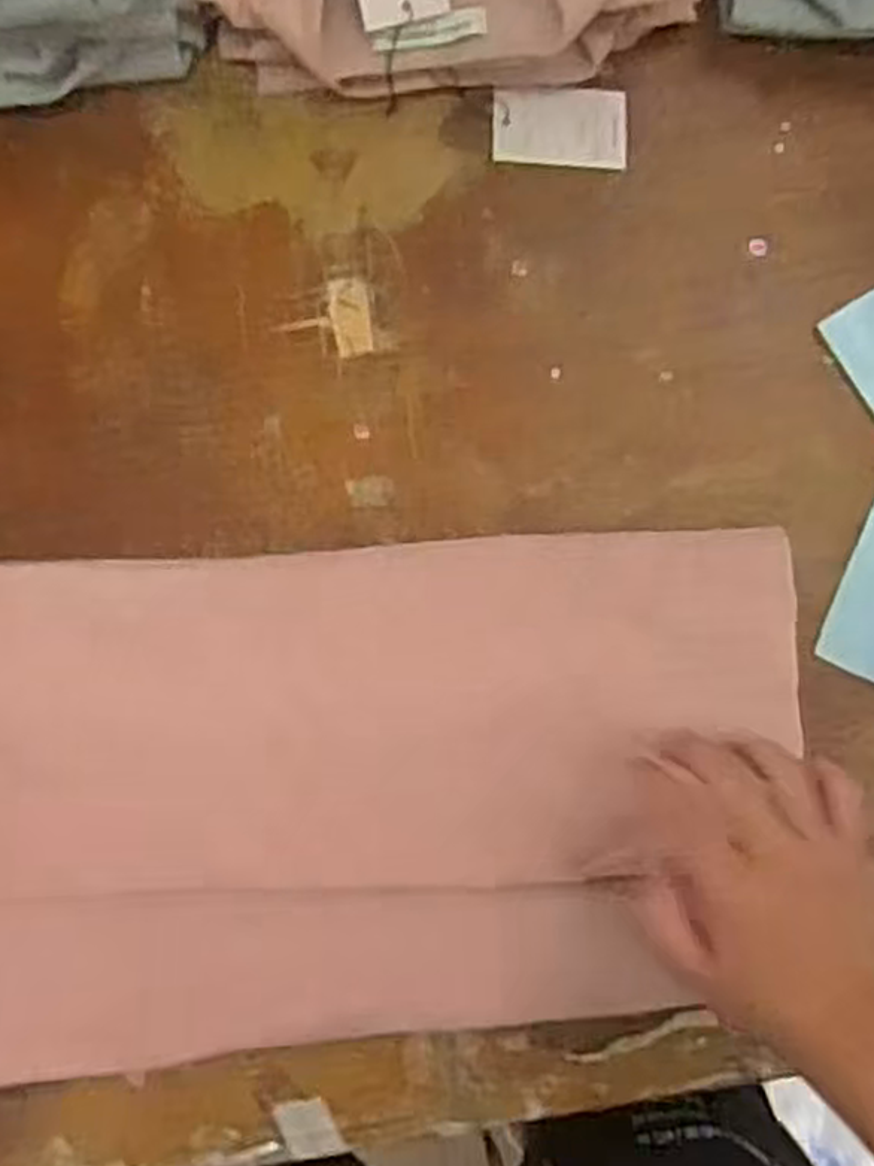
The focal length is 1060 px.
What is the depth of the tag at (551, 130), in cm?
62.9
